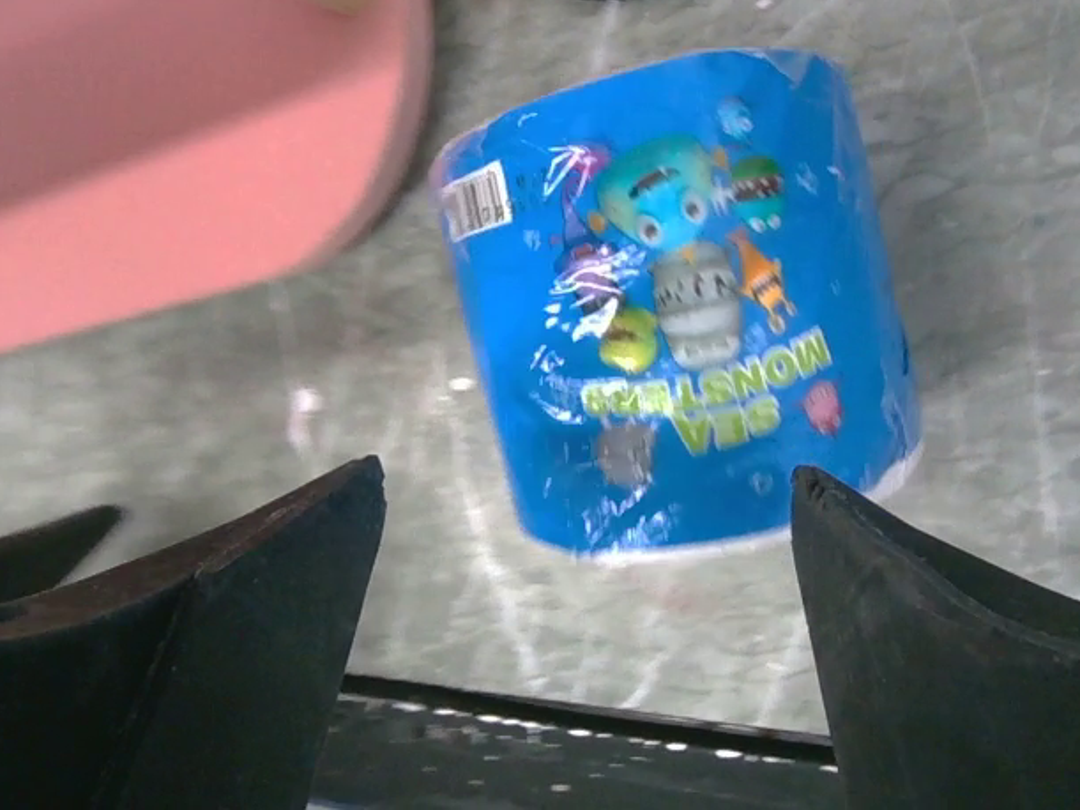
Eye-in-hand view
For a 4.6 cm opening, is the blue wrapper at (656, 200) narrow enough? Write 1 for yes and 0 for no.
0

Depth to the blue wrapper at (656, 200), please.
15.3 cm from the camera.

